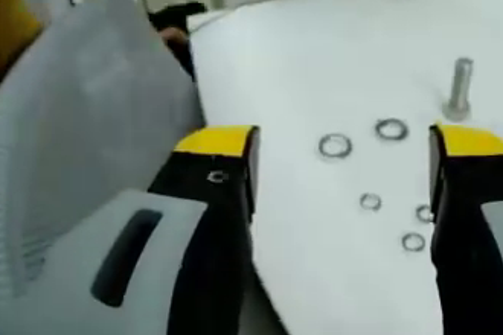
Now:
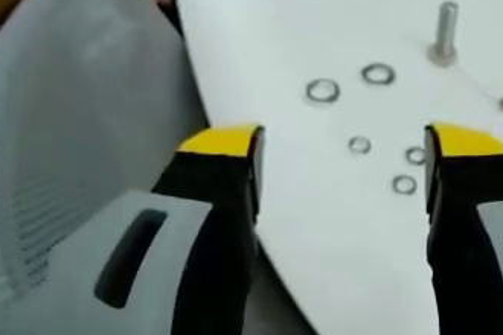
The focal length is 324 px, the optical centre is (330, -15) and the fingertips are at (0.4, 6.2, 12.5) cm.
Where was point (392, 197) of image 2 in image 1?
[401, 253]
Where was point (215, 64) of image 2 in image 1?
[228, 113]
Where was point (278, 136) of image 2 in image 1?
[288, 186]
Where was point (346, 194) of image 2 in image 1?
[355, 249]
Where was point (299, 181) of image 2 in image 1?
[308, 236]
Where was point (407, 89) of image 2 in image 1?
[419, 144]
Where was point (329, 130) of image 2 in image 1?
[341, 186]
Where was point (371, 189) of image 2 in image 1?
[379, 244]
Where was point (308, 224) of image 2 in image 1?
[316, 277]
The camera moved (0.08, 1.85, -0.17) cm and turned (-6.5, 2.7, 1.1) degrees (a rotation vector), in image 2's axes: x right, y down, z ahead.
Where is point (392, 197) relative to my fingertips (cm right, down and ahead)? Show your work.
In image 1: (401, 253)
Lens distortion: too large to triangulate
Depth ≈ 19.3 cm
Right of the camera ≈ 4.4 cm
Down from the camera ≈ 15.2 cm
From the fingertips = (right, down, depth) - fingertips = (4.4, 15.2, 19.3) - (0.4, 6.2, 12.5) = (4.0, 9.0, 6.8) cm
Would closing now pinch that exact spot? no
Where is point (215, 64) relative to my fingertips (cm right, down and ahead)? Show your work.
In image 1: (228, 113)
Lens distortion: too large to triangulate
Depth ≈ 34.8 cm
Right of the camera ≈ -13.3 cm
Down from the camera ≈ 9.1 cm
From the fingertips = (right, down, depth) - fingertips = (-13.3, 9.1, 34.8) - (0.4, 6.2, 12.5) = (-13.7, 2.9, 22.3) cm
Would closing now pinch that exact spot? no
